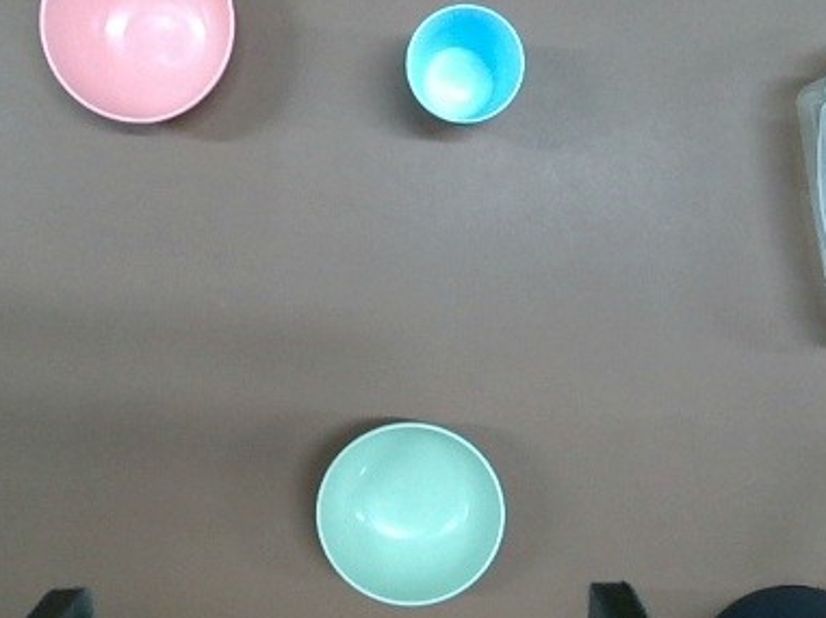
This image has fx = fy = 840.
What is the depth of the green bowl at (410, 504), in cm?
62.0
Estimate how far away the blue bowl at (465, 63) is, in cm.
61.0
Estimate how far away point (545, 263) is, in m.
0.631
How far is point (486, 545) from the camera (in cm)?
62.0
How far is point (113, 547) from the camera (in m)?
0.655
